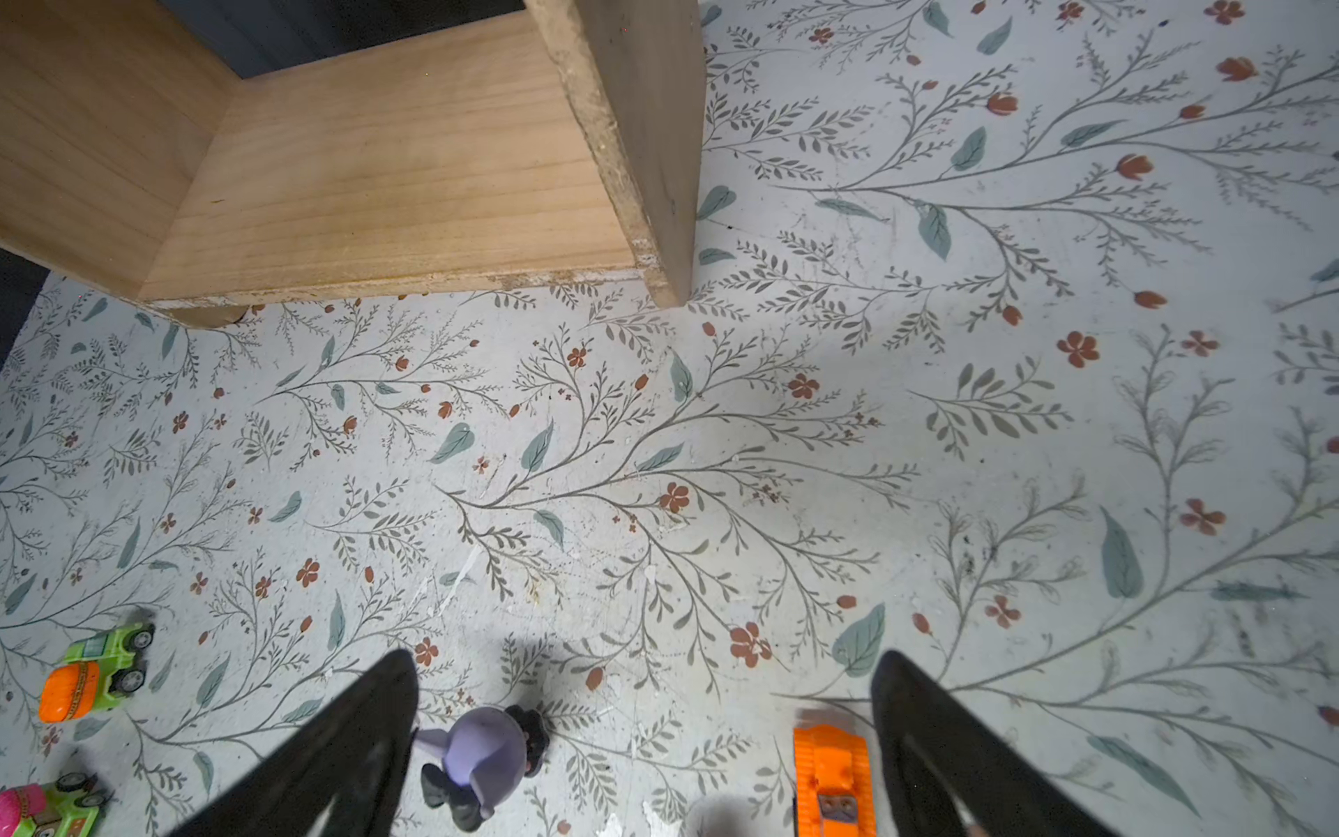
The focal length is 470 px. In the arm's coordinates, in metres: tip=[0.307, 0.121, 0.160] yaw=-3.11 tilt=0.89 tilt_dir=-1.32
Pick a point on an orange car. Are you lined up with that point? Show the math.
Orange car: pixel (834, 783)
Where the gripper would land if lowered straight down: (721, 638)
Gap right in the picture ≈ 0.043 m
Gap up in the picture ≈ -0.047 m
Picture right, in the arm's axes = (cos(yaw), sin(yaw)) = (cos(-3.11), sin(-3.11)) = (-1.000, -0.032)
Picture up, in the arm's axes = (-sin(yaw), cos(yaw)) = (0.032, -1.000)
Move = gap right * picture right + gap up * picture up = 0.043 * (-1.000, -0.032) + (-0.047) * (0.032, -1.000) = (-0.045, 0.046) m
Target = tip + move = (0.307, 0.121) + (-0.045, 0.046) = (0.262, 0.167) m
Distance to move = sqrt((-0.045)^2 + 0.046^2) = 0.064 m
Lined up (within 0.02 m)? 0.064 >= 0.02, so no
